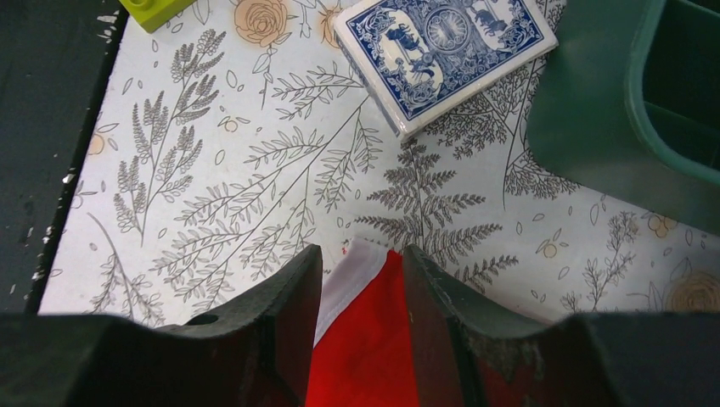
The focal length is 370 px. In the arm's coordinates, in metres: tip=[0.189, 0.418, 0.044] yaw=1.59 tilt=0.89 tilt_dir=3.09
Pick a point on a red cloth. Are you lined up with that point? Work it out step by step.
Red cloth: at (361, 366)
Where the gripper would land if it went straight down: (356, 244)
Offset right in the image: about 0.002 m
Offset up in the image: about -0.062 m
Image right, in the arm's axes = (cos(yaw), sin(yaw)) = (cos(1.59), sin(1.59)) = (-0.019, 1.000)
Image up, in the arm's axes = (-sin(yaw), cos(yaw)) = (-1.000, -0.019)
Move = offset right * image right + offset up * image up = 0.002 * (-0.019, 1.000) + (-0.062) * (-1.000, -0.019) = (0.062, 0.003) m
Target = tip + move = (0.189, 0.418) + (0.062, 0.003) = (0.251, 0.421) m
Length of the move = sqrt(0.062^2 + 0.003^2) = 0.062 m
Lined up (within 0.02 m)? 0.062 >= 0.02, so no
